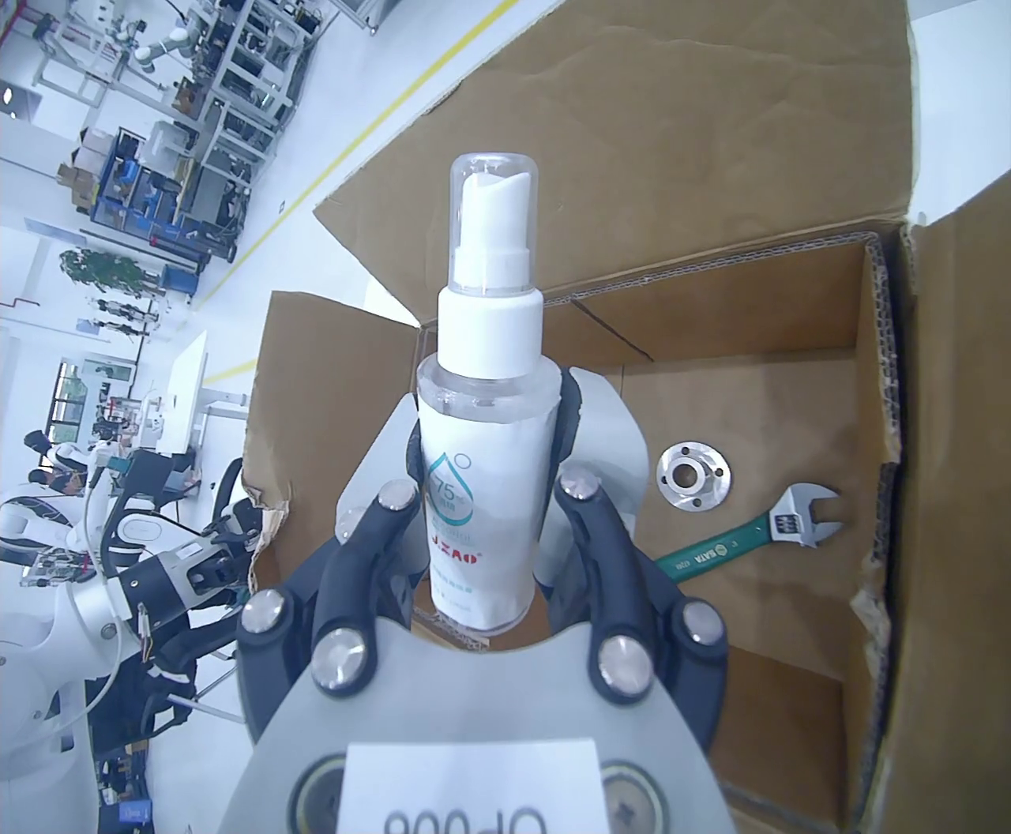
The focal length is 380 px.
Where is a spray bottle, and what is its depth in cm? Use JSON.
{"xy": [483, 475], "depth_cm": 10.1}
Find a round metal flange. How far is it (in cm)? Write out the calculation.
Pixel: (695, 476)
Opposite edges: (693, 441), (693, 512)
Span in pixels = 512 - 441 = 71 px
Real span ~ 5.7 cm
Distance from the camera = focal length * real span / span in pixels = 380 * 5.7 / 71 = 30.5 cm
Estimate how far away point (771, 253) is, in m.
0.166
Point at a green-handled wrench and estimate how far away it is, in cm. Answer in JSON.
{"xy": [742, 539], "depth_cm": 27.2}
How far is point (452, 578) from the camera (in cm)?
12.3
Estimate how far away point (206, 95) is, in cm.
371.1
